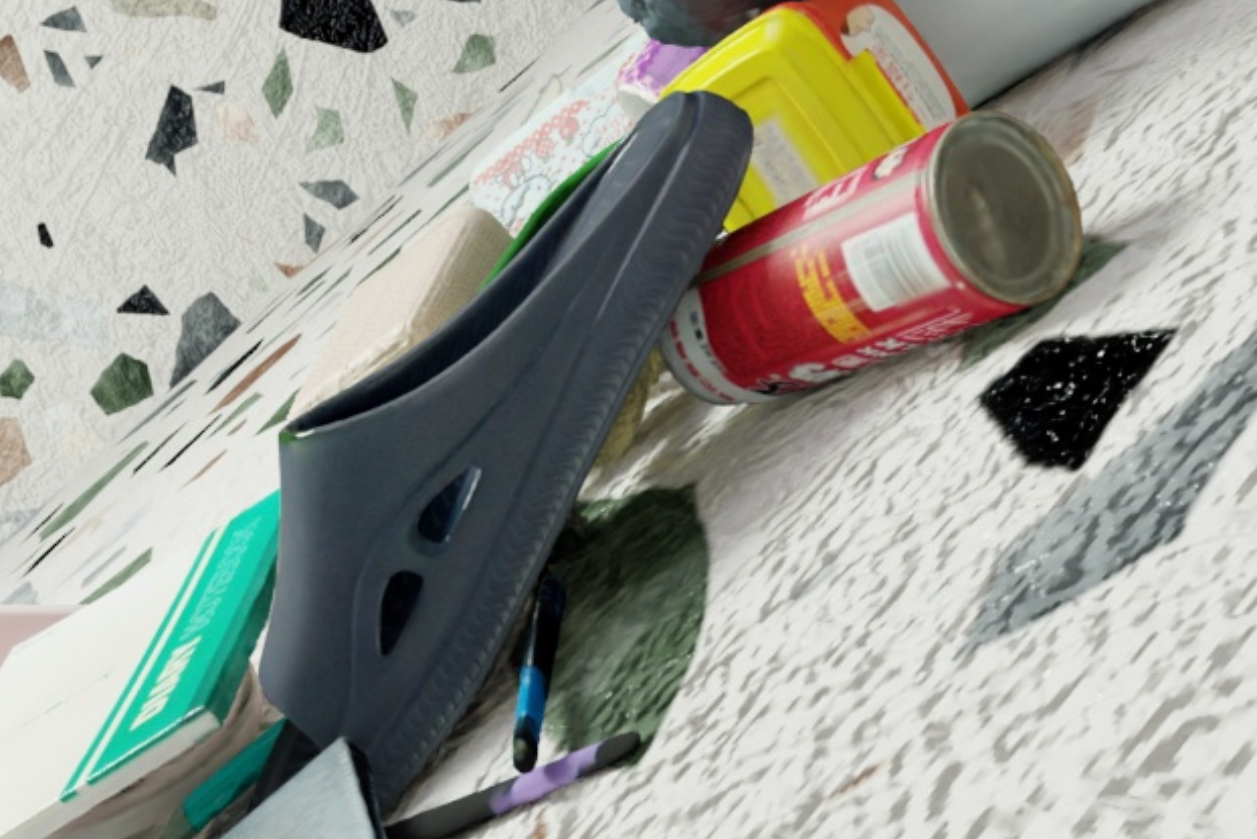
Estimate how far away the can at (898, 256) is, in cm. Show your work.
Opposite edges: (665, 363), (1069, 178)
True size ≈ 12.8 cm
Size in the image = √((1069 − 665)² + (363 − 178)²) = 444 px
Focal length ≈ 1850 px
Depth = focal length × true size ÷ size in the image = 1850 × 12.8 ÷ 444 = 53.3 cm
